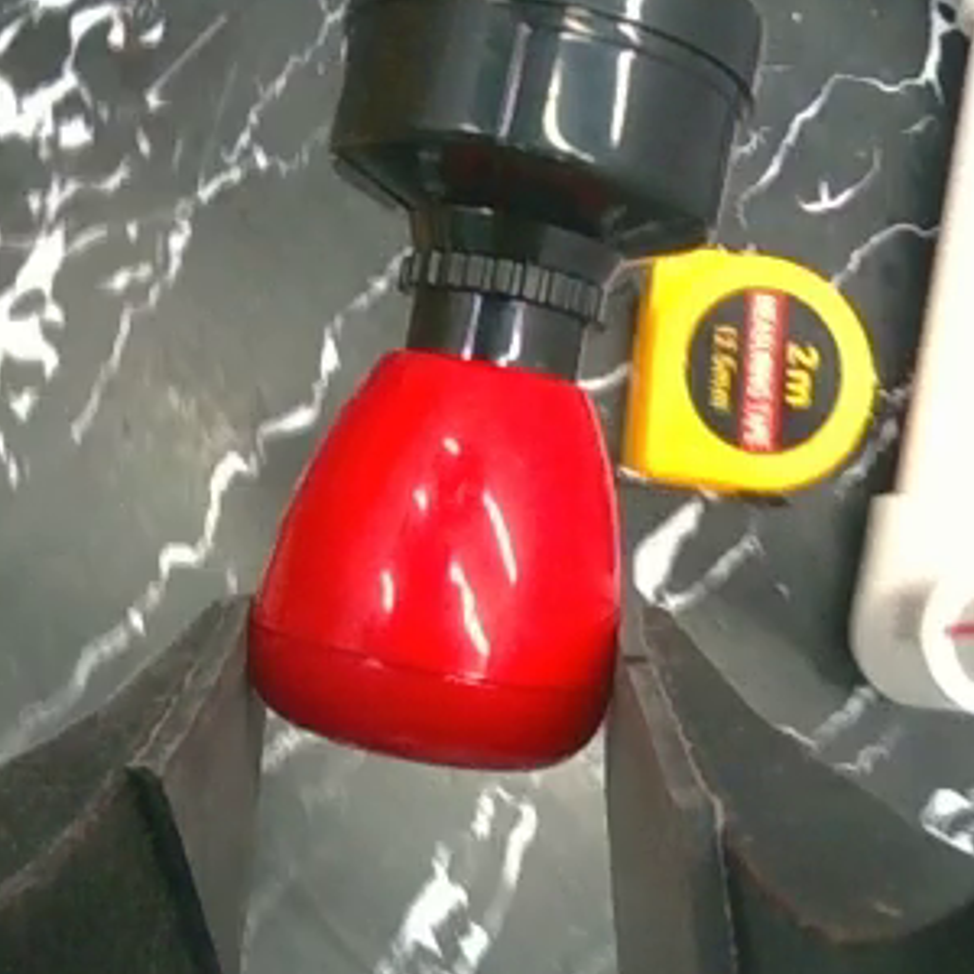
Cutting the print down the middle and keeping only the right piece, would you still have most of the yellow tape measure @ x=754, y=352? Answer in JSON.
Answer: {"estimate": "yes"}
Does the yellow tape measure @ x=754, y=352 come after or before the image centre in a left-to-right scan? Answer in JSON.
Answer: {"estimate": "after"}
